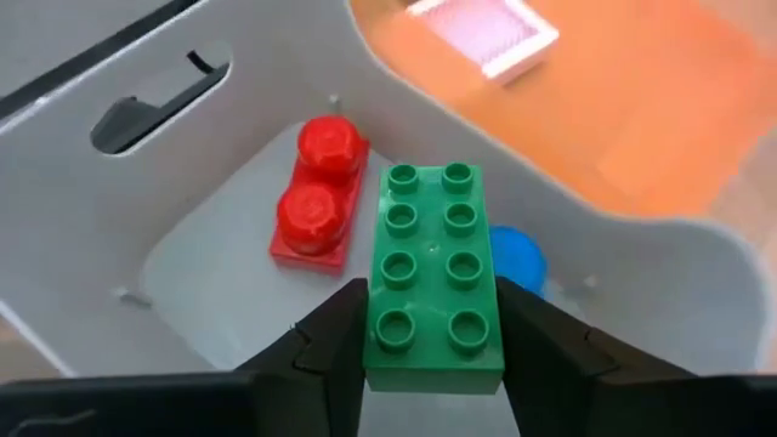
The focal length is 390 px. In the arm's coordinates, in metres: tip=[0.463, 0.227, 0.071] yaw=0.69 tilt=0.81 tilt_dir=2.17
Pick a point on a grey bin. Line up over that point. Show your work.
Grey bin: pixel (182, 262)
Where the gripper would land: (428, 291)
Gap right in the image ≈ -0.095 m
Gap up in the image ≈ 0.028 m
Image right, in the arm's axes = (cos(yaw), sin(yaw)) = (cos(0.69), sin(0.69)) = (0.771, 0.637)
Image up, in the arm's axes = (-sin(yaw), cos(yaw)) = (-0.637, 0.771)
Move = gap right × image right + gap up × image up = -0.095 × (0.771, 0.637) + 0.028 × (-0.637, 0.771) = (-0.091, -0.039) m
Goal = tip + move = (0.463, 0.227) + (-0.091, -0.039) = (0.372, 0.188) m
Length of the move = √((-0.091)² + (-0.039)²) = 0.099 m
Lined up already (within 0.02 m)? 0.099 ≥ 0.02, so no
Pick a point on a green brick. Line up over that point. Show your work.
Green brick: pixel (434, 273)
Where the gripper would land: (428, 291)
Gap right in the image ≈ -0.001 m
Gap up in the image ≈ 0.000 m
Image right, in the arm's axes = (cos(yaw), sin(yaw)) = (cos(0.69), sin(0.69)) = (0.771, 0.637)
Image up, in the arm's axes = (-sin(yaw), cos(yaw)) = (-0.637, 0.771)
Move = gap right × image right + gap up × image up = -0.001 × (0.771, 0.637) + 0.000 × (-0.637, 0.771) = (-0.001, -0.001) m
Goal = tip + move = (0.463, 0.227) + (-0.001, -0.001) = (0.462, 0.226) m
Length of the move = √((-0.001)² + (-0.001)²) = 0.001 m
Lined up already (within 0.02 m)? 0.001 < 0.02, so yes
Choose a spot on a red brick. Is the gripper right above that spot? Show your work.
Red brick: pixel (318, 192)
Where the gripper would land: (428, 291)
Gap right in the image ≈ -0.036 m
Gap up in the image ≈ 0.045 m
Image right, in the arm's axes = (cos(yaw), sin(yaw)) = (cos(0.69), sin(0.69)) = (0.771, 0.637)
Image up, in the arm's axes = (-sin(yaw), cos(yaw)) = (-0.637, 0.771)
Move = gap right × image right + gap up × image up = -0.036 × (0.771, 0.637) + 0.045 × (-0.637, 0.771) = (-0.056, 0.012) m
Goal = tip + move = (0.463, 0.227) + (-0.056, 0.012) = (0.407, 0.239) m
Length of the move = √((-0.056)² + 0.012²) = 0.057 m
Lined up (within 0.02 m)? 0.057 ≥ 0.02, so no
